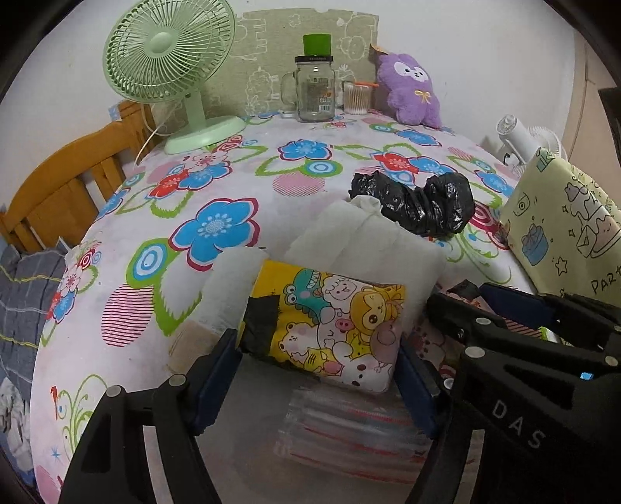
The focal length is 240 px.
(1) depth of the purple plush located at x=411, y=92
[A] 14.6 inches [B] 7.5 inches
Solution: A
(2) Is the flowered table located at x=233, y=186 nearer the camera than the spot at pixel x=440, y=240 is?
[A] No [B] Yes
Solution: A
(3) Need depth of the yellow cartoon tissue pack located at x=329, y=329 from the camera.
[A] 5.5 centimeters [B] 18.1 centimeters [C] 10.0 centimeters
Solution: C
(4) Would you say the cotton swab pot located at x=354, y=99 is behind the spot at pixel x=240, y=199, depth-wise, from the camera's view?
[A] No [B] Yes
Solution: B
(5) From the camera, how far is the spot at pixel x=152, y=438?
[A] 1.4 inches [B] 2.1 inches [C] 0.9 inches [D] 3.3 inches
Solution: D
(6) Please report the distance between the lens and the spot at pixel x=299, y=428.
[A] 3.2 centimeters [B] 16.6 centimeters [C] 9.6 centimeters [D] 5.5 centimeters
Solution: C
